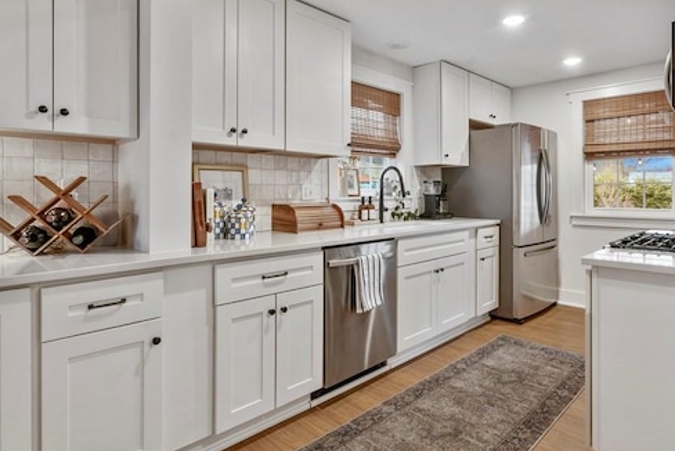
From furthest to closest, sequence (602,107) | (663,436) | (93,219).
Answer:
(602,107), (93,219), (663,436)

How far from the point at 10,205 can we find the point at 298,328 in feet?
4.68

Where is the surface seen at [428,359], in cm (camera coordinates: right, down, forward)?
(67, 96, 313)

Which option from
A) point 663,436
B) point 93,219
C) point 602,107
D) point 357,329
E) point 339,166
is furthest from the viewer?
point 602,107

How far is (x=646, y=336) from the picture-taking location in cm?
160

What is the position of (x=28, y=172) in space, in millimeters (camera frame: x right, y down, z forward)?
(-1402, -250, 2053)

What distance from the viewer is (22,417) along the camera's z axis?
1.56m

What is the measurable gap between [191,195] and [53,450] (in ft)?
3.60

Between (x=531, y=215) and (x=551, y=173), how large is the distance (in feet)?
1.91

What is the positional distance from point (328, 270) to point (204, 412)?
890mm

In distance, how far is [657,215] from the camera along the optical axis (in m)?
3.83

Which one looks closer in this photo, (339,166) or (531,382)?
(531,382)

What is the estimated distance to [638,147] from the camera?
387 centimetres

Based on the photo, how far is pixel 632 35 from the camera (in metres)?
3.05

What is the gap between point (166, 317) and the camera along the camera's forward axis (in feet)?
6.11

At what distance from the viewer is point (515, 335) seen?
3.55 m

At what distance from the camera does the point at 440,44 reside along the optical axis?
3359mm

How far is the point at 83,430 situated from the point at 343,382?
1385 millimetres

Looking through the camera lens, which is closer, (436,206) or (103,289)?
(103,289)

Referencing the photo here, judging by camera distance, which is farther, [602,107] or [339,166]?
[602,107]

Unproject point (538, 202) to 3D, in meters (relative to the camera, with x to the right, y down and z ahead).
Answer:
(1.96, -0.22, 4.00)

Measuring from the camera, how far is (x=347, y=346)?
2.57 metres

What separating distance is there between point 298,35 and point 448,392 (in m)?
2.40
